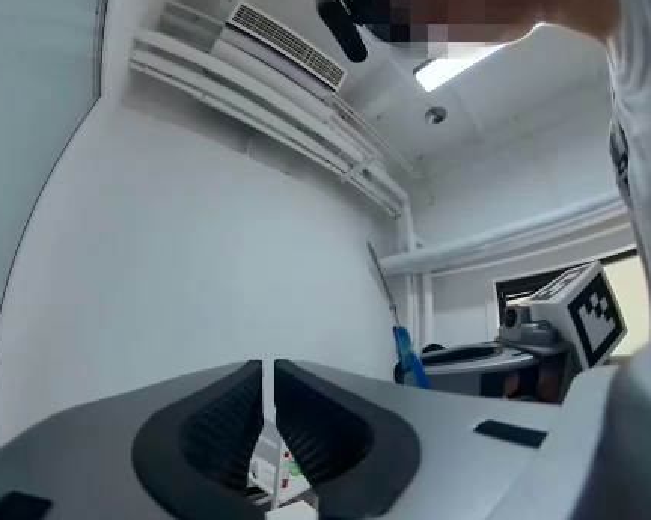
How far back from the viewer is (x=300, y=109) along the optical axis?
57.27 inches

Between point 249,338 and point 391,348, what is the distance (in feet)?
5.675

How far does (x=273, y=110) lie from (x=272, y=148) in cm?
45.8

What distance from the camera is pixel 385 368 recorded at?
2.357 m

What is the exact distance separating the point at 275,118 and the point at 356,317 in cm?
185.1

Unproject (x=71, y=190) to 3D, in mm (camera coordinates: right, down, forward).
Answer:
(-1335, -383, 715)

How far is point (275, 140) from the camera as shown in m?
1.969

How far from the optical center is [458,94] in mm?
1820

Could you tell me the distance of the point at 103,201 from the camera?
2.836 feet

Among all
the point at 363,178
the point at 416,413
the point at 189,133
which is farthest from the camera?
the point at 363,178

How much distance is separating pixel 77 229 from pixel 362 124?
7.589ft

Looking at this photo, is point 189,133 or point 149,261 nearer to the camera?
point 149,261

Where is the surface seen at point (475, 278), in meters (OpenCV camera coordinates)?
(1.505, 0.181, 2.191)

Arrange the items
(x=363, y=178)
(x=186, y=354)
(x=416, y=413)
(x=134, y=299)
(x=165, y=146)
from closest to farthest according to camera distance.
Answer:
(x=416, y=413)
(x=134, y=299)
(x=186, y=354)
(x=165, y=146)
(x=363, y=178)

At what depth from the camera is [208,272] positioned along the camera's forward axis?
1.275 meters

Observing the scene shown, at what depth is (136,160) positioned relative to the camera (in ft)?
3.426

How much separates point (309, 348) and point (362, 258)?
114.5 cm

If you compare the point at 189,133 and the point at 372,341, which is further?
the point at 372,341

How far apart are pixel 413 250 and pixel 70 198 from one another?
8.736ft

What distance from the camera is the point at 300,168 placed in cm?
212.5

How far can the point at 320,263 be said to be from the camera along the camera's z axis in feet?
6.542

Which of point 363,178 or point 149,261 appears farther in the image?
point 363,178

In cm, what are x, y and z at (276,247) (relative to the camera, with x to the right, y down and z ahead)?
(-36.8, -9.2, 169.7)
